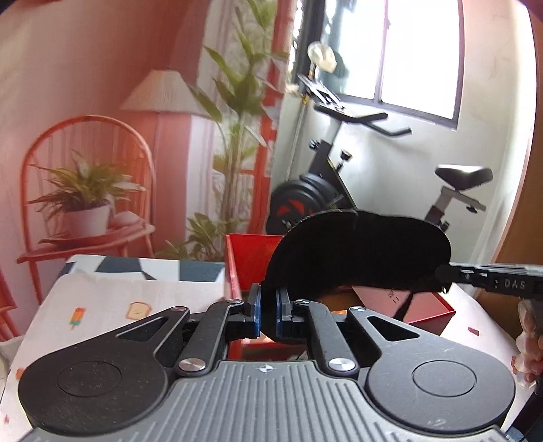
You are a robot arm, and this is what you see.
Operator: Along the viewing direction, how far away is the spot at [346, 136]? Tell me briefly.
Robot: Somewhere near 132.5 cm.
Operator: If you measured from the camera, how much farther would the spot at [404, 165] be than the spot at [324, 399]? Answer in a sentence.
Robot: The spot at [404, 165] is 107.6 cm farther back.
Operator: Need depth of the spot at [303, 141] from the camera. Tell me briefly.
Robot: Somewhere near 150.1 cm.
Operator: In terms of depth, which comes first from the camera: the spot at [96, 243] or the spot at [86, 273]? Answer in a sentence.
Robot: The spot at [86, 273] is the nearer one.
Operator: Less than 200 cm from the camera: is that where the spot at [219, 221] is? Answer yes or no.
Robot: yes
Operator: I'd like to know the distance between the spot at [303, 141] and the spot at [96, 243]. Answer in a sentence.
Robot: They're about 128.2 cm apart.
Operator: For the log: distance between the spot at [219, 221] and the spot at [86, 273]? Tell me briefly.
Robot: Straight line: 56.2 cm.
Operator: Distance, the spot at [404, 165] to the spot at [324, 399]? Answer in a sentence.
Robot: It's about 132.6 cm.
